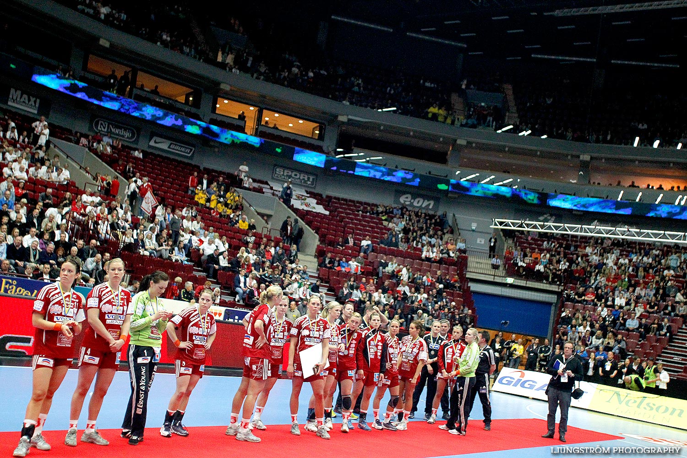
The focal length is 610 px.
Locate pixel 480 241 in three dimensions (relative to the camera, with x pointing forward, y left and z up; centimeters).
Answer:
(3425, -775, -69)

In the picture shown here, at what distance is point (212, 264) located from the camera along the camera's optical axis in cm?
1923

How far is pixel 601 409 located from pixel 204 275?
41.9 ft

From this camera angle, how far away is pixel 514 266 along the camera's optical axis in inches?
1194

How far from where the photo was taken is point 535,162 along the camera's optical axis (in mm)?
36094

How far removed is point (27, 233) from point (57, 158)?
18.7 feet

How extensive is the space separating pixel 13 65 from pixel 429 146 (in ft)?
71.4

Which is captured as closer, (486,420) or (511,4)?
(486,420)

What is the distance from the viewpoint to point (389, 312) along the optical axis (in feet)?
73.2

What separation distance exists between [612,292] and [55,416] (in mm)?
25297

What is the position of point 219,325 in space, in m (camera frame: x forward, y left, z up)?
(14.13, 2.89, -2.26)

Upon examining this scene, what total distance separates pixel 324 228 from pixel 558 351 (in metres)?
13.9

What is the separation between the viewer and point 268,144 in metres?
30.6

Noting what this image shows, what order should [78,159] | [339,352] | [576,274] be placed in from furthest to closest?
1. [576,274]
2. [78,159]
3. [339,352]

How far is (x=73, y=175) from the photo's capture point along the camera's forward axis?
22.0 meters

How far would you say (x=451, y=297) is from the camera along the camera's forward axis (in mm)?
25531

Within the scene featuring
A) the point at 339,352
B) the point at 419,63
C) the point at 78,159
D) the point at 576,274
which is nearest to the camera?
the point at 339,352

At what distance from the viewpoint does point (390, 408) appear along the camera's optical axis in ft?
32.9

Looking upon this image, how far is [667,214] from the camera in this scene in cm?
3019

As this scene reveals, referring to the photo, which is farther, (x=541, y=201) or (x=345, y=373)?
(x=541, y=201)

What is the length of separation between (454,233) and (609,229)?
816cm

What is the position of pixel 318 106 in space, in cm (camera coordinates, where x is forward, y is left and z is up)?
(3206, 132, 650)

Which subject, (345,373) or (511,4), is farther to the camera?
(511,4)
